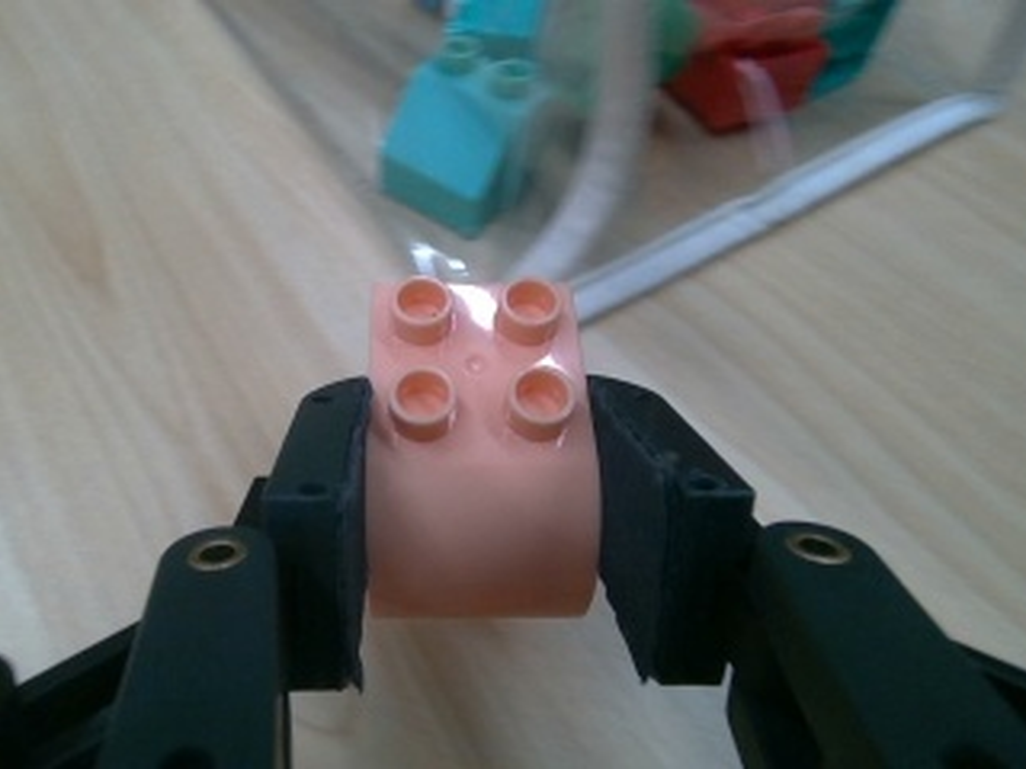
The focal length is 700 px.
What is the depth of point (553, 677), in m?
0.125
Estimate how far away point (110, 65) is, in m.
0.222
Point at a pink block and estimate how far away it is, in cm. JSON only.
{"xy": [482, 466], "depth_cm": 8.1}
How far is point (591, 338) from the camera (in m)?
0.167
